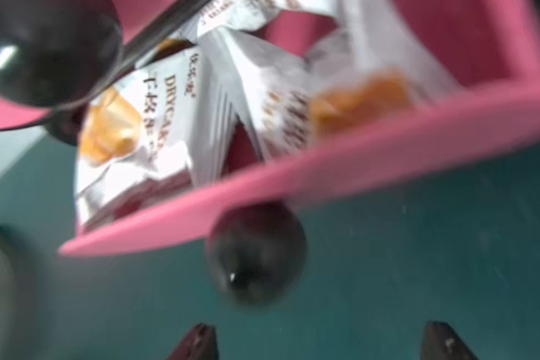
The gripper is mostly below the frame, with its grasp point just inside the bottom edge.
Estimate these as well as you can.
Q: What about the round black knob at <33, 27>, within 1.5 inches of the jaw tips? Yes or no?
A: no
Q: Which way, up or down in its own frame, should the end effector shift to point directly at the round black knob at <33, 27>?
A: up
